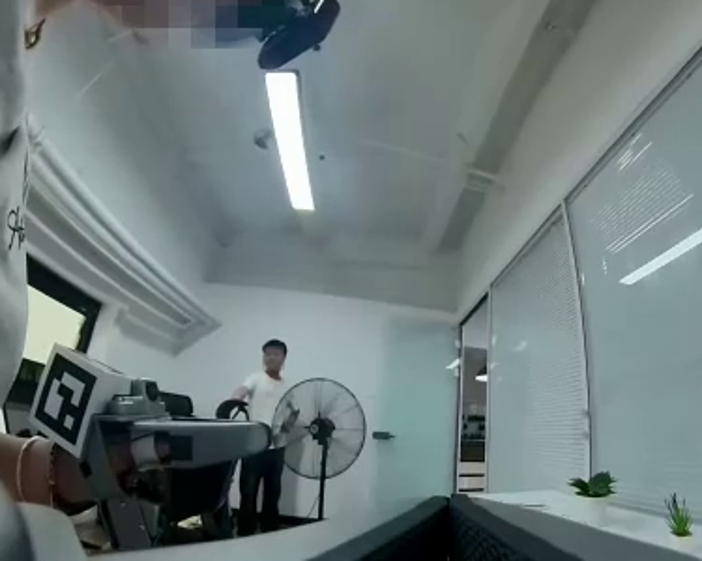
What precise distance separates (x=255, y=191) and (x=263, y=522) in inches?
128.05

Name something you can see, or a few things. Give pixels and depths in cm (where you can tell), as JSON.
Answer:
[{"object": "sprout", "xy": [678, 518], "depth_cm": 17.2}, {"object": "person", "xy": [270, 402], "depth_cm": 214.8}, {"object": "leafy plant", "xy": [596, 483], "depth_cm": 45.4}, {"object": "fan", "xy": [317, 421]}]

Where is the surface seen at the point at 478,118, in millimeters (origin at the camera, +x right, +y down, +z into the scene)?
(908, -1357, 2083)

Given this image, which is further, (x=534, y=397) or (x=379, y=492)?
(x=379, y=492)

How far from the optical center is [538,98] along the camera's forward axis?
6.246 feet

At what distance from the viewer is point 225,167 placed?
3.077m

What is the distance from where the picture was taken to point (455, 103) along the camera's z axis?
2180 mm

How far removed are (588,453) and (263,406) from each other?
7.160 ft

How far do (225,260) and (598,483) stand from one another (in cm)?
410.0

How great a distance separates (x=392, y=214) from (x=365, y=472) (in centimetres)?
286.9

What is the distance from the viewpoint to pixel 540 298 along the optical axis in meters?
1.437

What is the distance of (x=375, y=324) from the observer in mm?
3214

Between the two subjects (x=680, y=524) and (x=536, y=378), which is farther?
(x=536, y=378)

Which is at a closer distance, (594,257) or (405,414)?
(594,257)

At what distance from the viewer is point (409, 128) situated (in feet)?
8.138

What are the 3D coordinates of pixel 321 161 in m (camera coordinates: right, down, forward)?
(-0.329, -1.176, 2.956)

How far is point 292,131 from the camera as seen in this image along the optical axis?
6.605 ft

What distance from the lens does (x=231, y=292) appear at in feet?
11.609
